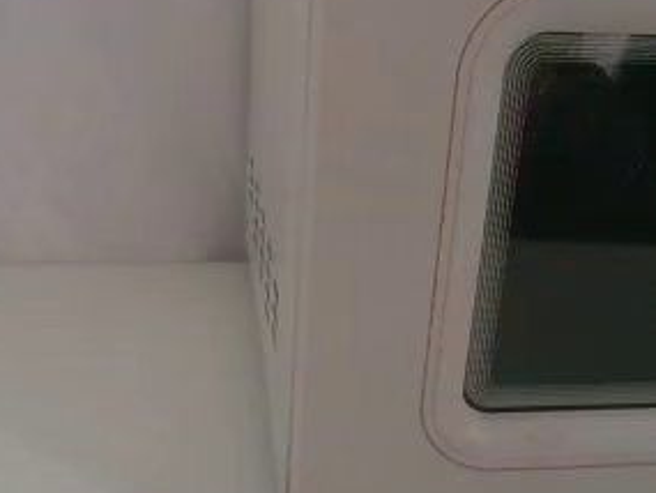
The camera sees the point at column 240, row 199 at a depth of 57.0 cm.
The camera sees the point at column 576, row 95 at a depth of 26.6 cm.
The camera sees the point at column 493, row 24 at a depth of 24.8 cm.
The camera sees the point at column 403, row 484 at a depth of 30.7 cm.
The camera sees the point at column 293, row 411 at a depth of 30.2 cm.
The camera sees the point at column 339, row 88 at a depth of 25.0 cm.
